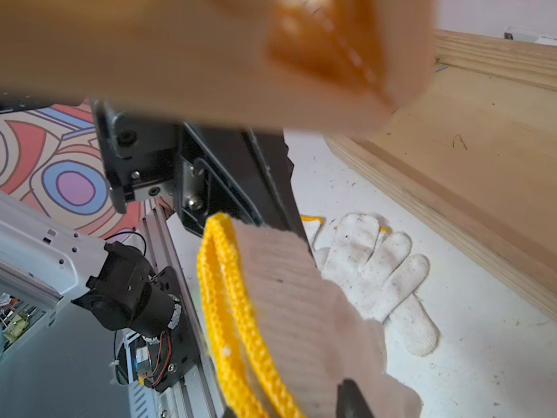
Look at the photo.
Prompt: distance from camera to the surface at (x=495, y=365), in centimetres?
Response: Approx. 29.5 centimetres

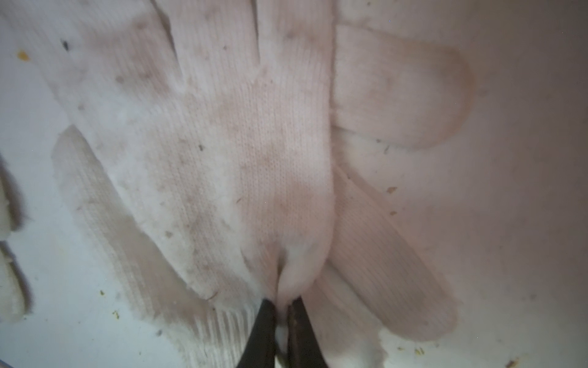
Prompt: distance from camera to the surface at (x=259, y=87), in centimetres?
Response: Approx. 8.0 centimetres

